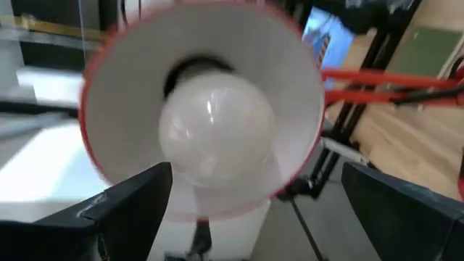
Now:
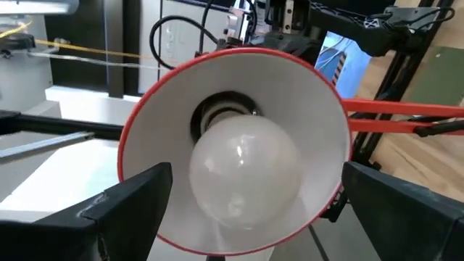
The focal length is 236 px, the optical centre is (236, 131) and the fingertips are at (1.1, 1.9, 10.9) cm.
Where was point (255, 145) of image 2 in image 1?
[226, 102]
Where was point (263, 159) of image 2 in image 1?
[234, 117]
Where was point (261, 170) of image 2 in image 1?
[232, 127]
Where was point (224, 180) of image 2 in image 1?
[194, 139]
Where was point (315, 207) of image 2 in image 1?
[290, 169]
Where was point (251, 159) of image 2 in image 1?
[222, 116]
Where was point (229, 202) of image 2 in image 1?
[201, 162]
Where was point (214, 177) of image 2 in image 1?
[184, 138]
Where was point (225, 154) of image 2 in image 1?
[194, 111]
